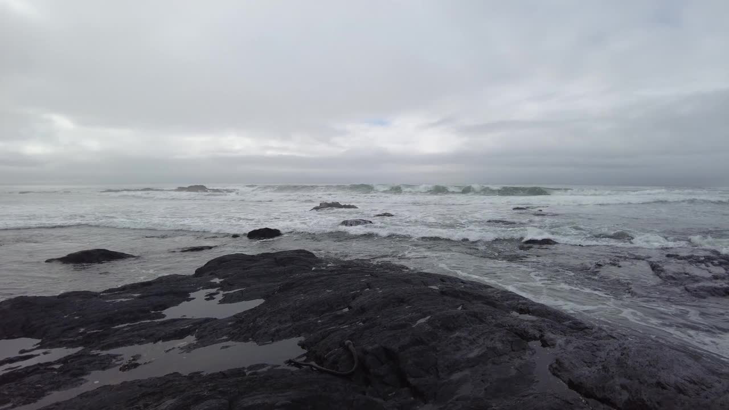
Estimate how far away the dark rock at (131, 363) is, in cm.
377.9
